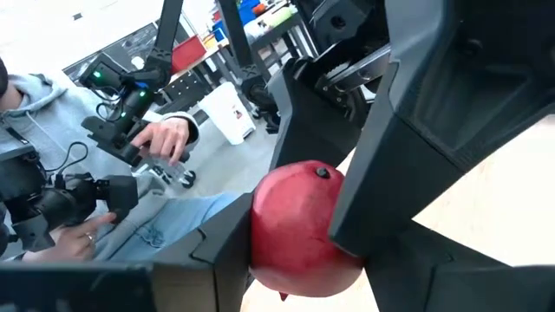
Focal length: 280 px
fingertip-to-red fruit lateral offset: Left by 0.4 cm.
